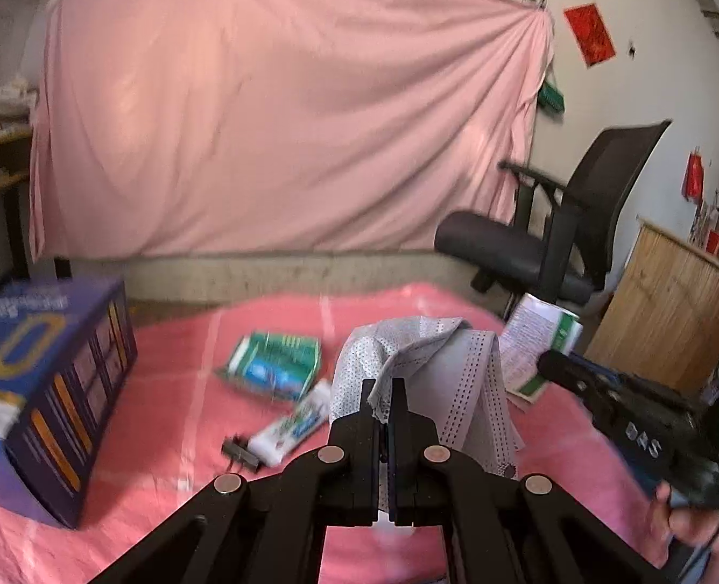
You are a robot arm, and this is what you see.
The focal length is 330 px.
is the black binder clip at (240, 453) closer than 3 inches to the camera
no

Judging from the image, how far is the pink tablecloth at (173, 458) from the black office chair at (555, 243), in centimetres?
70.0 centimetres

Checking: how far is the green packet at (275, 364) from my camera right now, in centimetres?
24.2 centimetres

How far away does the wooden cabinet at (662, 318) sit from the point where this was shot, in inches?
21.8 inches

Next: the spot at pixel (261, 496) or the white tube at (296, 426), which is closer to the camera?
the spot at pixel (261, 496)

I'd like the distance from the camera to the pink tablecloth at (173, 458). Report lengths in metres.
0.156 metres

